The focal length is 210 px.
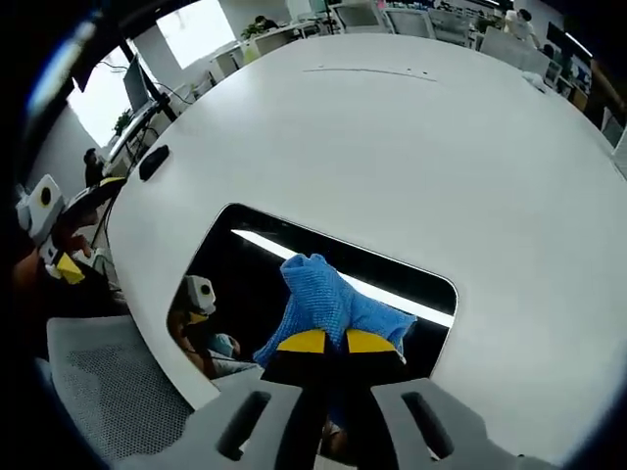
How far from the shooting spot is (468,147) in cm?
17.9

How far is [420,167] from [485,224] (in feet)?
0.27

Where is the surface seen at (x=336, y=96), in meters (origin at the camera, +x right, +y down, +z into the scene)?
(0.020, -0.226, 0.274)

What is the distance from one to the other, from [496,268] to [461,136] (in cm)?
16.5

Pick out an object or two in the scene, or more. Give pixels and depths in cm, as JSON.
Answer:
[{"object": "blue cleaning cloth", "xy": [328, 306], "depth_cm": 10.1}]

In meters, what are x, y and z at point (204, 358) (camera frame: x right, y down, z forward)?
(-0.104, 0.106, 0.135)

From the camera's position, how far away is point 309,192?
191 millimetres

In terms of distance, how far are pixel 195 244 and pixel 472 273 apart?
0.27m

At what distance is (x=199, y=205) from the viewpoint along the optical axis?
0.737 feet

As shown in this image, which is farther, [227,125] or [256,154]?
[227,125]

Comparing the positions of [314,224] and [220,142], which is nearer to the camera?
[314,224]

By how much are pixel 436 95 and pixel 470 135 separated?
116 mm

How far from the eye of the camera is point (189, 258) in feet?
0.63

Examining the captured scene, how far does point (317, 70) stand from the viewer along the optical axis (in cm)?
36.6

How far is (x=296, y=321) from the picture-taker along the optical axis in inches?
4.34

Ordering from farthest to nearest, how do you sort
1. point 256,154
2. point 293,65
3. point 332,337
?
point 293,65 > point 256,154 > point 332,337

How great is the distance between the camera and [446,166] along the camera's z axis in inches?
6.78

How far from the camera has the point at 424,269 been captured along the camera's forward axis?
13.1cm
